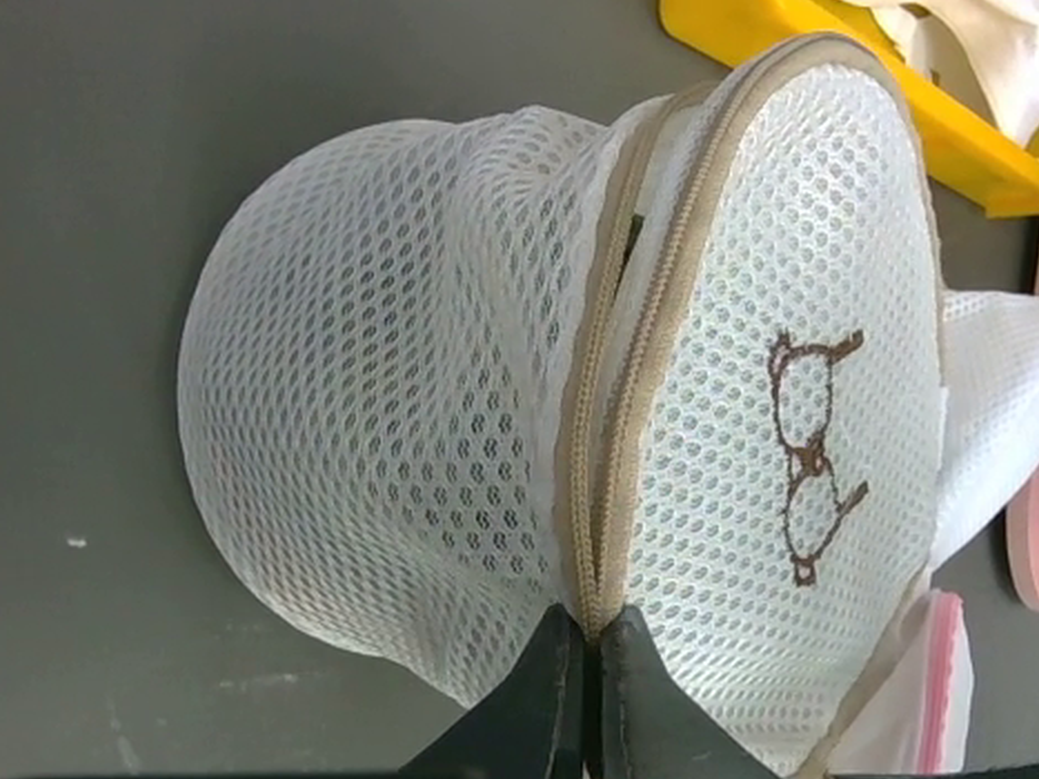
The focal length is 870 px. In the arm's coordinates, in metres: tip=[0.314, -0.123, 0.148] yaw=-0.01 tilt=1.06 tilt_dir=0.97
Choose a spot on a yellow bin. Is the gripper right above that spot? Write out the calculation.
Yellow bin: at (726, 18)
Where the gripper would land: (264, 562)
Error right in the image ≈ 0.162 m
Error up in the image ≈ 0.191 m
Image right, in the arm's axes = (cos(yaw), sin(yaw)) = (cos(-0.01), sin(-0.01)) = (1.000, -0.010)
Image up, in the arm's axes = (-sin(yaw), cos(yaw)) = (0.010, 1.000)
Move = error right × image right + error up × image up = 0.162 × (1.000, -0.010) + 0.191 × (0.010, 1.000) = (0.164, 0.189) m
Target = tip + move = (0.314, -0.123) + (0.164, 0.189) = (0.478, 0.066) m
Distance to move = √(0.164² + 0.189²) = 0.250 m
Lined up (within 0.02 m)? 0.250 ≥ 0.02, so no
